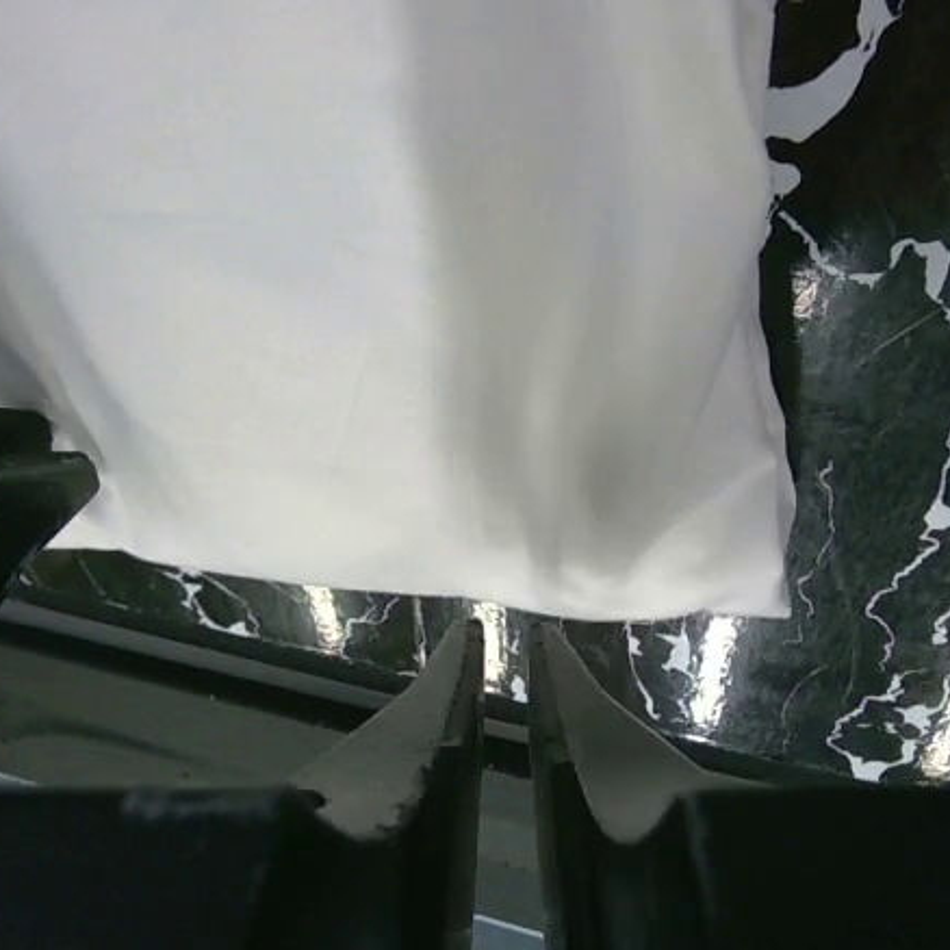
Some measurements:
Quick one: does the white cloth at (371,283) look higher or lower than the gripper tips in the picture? higher
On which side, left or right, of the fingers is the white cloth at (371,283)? left
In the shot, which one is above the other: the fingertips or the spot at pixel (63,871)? the fingertips
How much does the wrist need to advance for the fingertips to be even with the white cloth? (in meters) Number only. 0.034
